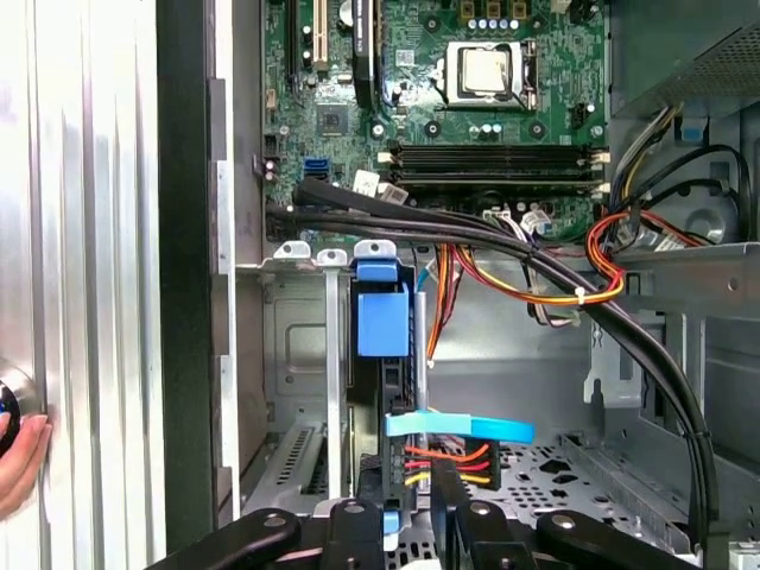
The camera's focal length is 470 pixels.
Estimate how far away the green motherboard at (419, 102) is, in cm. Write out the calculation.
Physical span ≈ 24.3 cm
Endpoints: (265, 102), (603, 102)
Span in pixels = 603 - 265 = 338 px
Distance = focal length × physical span / span in pixels = 470 × 24.3 / 338 = 33.8 cm
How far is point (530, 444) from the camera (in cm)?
35.2
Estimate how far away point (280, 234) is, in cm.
32.9
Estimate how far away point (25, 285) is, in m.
0.346
